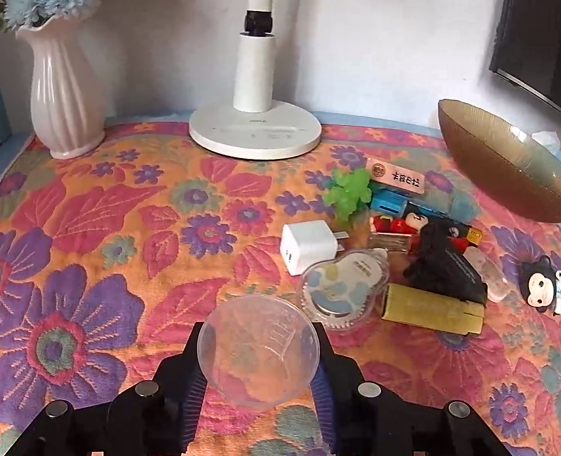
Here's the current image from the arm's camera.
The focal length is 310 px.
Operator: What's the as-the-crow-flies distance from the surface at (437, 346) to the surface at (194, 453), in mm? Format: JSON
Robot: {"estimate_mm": 157}
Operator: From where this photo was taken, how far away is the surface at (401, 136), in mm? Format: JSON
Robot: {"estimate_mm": 406}
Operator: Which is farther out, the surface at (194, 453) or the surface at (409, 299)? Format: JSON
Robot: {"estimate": "surface at (409, 299)"}
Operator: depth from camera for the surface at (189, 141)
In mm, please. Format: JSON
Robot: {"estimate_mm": 322}
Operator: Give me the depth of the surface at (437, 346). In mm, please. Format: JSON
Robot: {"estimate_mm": 170}
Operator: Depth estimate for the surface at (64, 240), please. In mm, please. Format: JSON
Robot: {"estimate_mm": 192}
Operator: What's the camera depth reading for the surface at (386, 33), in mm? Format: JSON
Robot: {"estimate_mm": 393}
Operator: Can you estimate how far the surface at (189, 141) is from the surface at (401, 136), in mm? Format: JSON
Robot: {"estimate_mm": 289}
